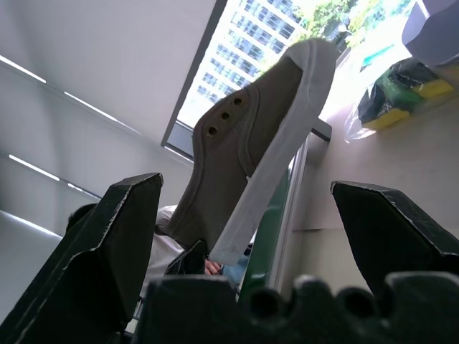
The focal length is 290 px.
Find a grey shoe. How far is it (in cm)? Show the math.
Location: (247, 139)
Edges: (187, 246), (300, 42)
Size in pixels = √((300 − 187)² + (246 − 42)²) = 233 px
Physical size ≈ 14.5 cm
Depth = focal length × physical size / size in pixels = 290 × 14.5 / 233 = 18.0 cm
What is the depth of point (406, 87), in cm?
39.6
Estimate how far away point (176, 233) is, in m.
0.188
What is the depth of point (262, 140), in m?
0.170
